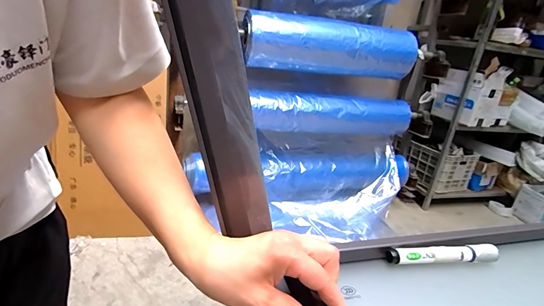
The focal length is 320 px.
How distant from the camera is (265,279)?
255 millimetres

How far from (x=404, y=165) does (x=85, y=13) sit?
7.547 feet

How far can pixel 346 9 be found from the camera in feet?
6.247

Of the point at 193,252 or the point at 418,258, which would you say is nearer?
the point at 193,252

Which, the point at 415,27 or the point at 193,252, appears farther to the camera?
the point at 415,27

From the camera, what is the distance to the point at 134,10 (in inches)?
10.35

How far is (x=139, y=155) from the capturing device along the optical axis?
0.286 metres

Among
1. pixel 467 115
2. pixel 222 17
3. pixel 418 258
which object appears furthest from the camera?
pixel 467 115

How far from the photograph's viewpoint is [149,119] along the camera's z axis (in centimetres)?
30.7

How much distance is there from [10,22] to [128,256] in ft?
4.967

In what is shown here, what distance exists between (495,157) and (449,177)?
43.7 cm

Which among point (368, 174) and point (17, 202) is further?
point (368, 174)

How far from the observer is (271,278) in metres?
0.256

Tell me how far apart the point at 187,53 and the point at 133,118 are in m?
0.100

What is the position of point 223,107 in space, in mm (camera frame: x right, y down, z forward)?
(-40, -37, 259)

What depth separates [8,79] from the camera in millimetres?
201

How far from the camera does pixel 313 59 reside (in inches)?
68.63

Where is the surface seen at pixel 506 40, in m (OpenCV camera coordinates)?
(1.499, -0.720, 2.083)

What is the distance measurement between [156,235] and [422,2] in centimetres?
256.6

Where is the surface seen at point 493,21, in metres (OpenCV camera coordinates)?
(1.456, -0.864, 2.139)

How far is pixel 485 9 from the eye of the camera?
6.956 ft

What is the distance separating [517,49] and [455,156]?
0.771 metres

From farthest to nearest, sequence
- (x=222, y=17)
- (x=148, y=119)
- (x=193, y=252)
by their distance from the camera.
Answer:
(x=148, y=119) → (x=193, y=252) → (x=222, y=17)
